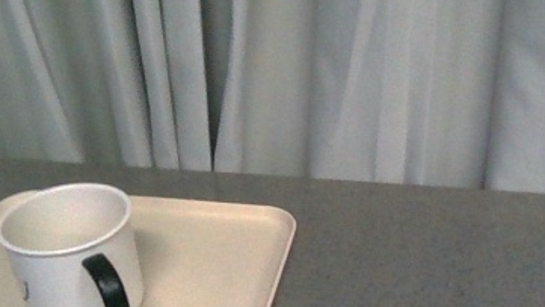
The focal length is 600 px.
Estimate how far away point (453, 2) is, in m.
0.54
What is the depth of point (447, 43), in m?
0.56
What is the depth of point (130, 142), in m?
0.66
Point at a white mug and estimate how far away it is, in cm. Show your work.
Pixel: (80, 277)
Opposite edges: (14, 273), (136, 254)
Apparent size = sqrt((136 - 14)^2 + (273 - 254)^2) = 123 px
Actual size: about 8.2 cm
Distance from the camera = focal length * actual size / apparent size = 600 * 8.2 / 123 = 40.0 cm
